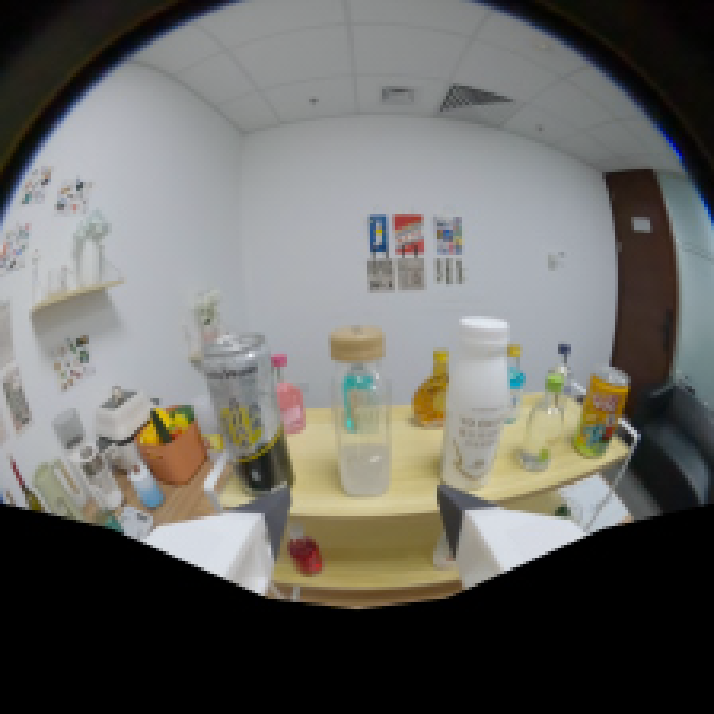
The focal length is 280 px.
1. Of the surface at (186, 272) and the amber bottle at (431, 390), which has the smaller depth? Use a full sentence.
Depth-wise, of the surface at (186, 272) and the amber bottle at (431, 390), the nearer is the amber bottle at (431, 390).
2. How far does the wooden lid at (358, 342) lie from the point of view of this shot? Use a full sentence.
The wooden lid at (358, 342) lies at roughly 19.0 cm from the camera.
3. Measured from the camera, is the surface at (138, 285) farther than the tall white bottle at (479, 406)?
yes
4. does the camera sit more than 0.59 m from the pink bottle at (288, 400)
no
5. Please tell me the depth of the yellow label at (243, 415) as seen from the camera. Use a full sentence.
The yellow label at (243, 415) appears at a camera distance of 19.4 cm.
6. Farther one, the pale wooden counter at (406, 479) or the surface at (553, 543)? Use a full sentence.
Between the pale wooden counter at (406, 479) and the surface at (553, 543), the one lying at greater depth is the pale wooden counter at (406, 479).
